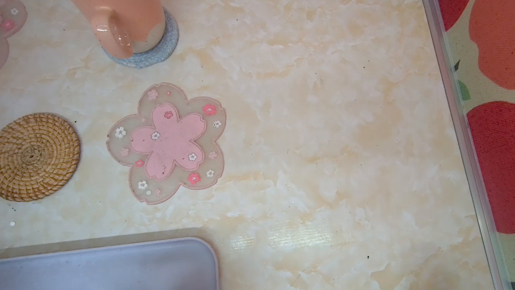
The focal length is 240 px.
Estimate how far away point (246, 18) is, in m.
0.364
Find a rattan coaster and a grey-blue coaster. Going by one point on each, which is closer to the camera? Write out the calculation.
Rattan coaster: pixel (33, 151), depth: about 29.8 cm
Grey-blue coaster: pixel (160, 53), depth: about 33.8 cm
Depths: 29.8 < 33.8
Answer: rattan coaster
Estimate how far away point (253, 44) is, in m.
0.355
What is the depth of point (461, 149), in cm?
33.9
